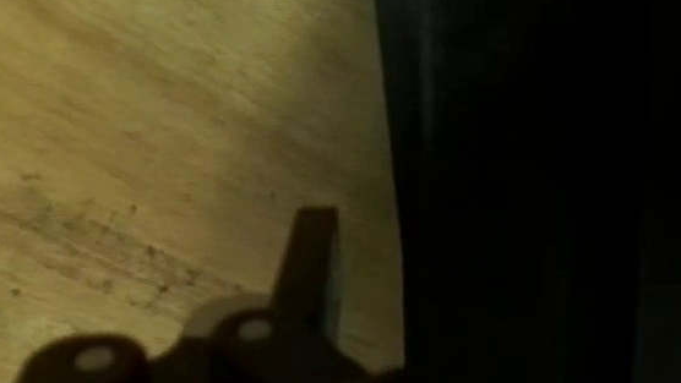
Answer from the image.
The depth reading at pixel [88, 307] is 25.4 centimetres.
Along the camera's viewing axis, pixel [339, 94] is 22.3 centimetres out.
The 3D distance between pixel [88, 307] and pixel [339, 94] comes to 9.3 centimetres.
